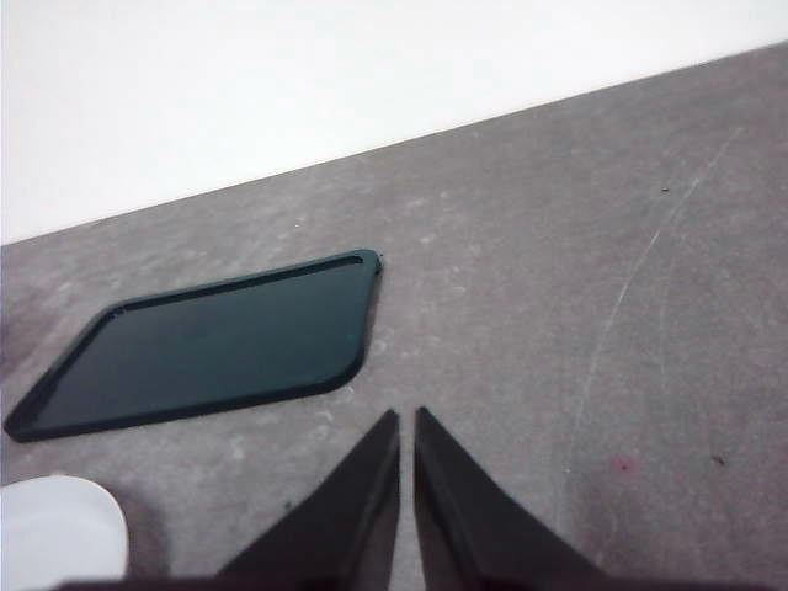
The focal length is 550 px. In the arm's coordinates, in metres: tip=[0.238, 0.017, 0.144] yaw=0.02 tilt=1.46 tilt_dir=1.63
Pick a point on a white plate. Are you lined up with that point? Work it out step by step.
White plate: pixel (64, 526)
Where the gripper would land if lowered straight down: below the image
Offset right in the image: about -0.227 m
Offset up in the image: about 0.110 m
Image right, in the arm's axes = (cos(yaw), sin(yaw)) = (cos(0.02), sin(0.02)) = (1.000, 0.020)
Image up, in the arm's axes = (-sin(yaw), cos(yaw)) = (-0.020, 1.000)
Move = offset right * image right + offset up * image up = -0.227 * (1.000, 0.020) + 0.110 * (-0.020, 1.000) = (-0.229, 0.105) m
Goal = tip + move = (0.238, 0.017) + (-0.229, 0.105) = (0.009, 0.122) m
Distance to move = sqrt((-0.229)^2 + 0.105^2) = 0.252 m
Lined up (within 0.02 m)? 0.252 >= 0.02, so no
